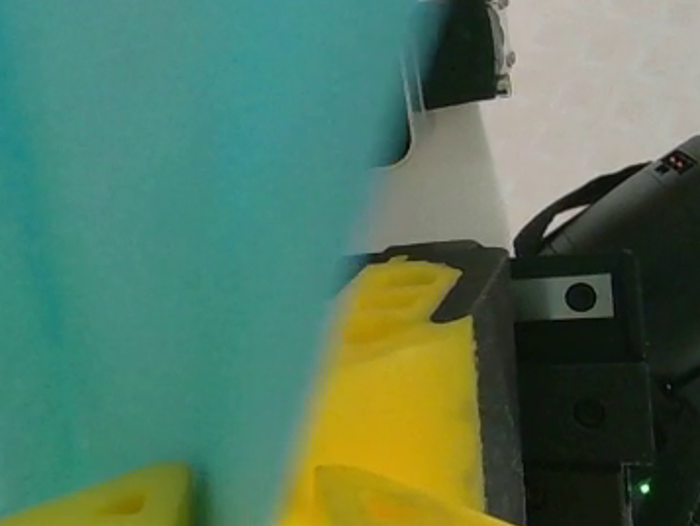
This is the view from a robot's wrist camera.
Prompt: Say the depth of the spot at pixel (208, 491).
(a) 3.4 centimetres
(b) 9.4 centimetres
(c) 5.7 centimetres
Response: b

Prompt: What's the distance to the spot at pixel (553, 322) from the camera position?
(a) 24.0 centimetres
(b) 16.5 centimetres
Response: b

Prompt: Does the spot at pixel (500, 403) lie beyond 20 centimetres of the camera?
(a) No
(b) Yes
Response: a

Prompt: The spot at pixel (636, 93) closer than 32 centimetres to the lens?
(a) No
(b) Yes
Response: a

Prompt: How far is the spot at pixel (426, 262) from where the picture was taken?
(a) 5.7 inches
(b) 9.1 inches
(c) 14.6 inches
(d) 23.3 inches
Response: a

